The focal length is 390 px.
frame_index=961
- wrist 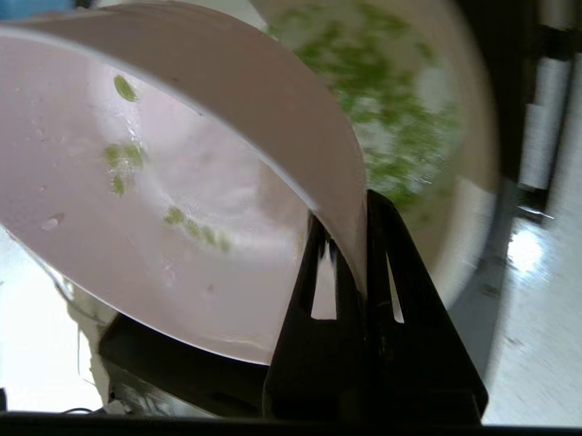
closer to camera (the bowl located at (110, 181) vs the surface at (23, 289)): The bowl located at (110, 181)
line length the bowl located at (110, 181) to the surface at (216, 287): 68 mm
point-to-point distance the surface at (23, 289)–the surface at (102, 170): 703 mm
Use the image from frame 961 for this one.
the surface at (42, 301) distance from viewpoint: 710 mm
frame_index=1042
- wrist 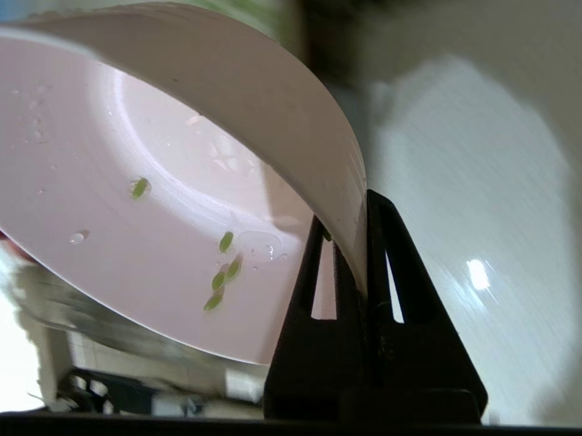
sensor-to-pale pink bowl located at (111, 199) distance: 180 mm
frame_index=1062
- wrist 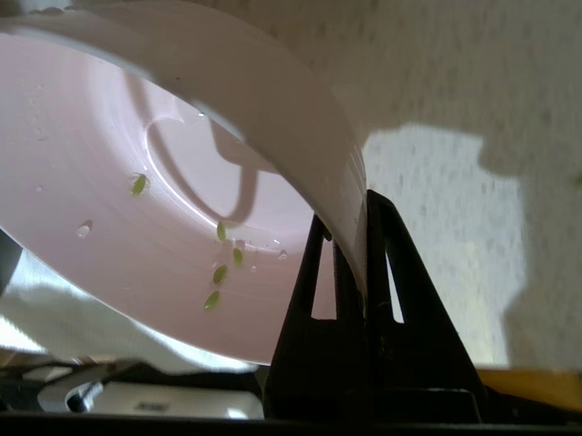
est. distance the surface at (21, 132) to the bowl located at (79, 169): 24 mm
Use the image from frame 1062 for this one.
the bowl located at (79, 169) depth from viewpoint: 155 mm
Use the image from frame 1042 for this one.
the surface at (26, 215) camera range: 159 mm
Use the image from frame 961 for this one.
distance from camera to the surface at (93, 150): 169 mm
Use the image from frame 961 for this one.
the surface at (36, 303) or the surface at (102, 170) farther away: The surface at (36, 303)
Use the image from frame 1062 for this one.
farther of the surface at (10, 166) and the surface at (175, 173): The surface at (175, 173)
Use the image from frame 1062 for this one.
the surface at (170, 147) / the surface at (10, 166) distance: 53 mm
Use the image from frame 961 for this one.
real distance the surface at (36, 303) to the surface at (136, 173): 681 mm
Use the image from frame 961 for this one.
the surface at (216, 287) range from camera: 195 mm
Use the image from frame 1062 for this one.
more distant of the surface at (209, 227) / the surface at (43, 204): The surface at (209, 227)
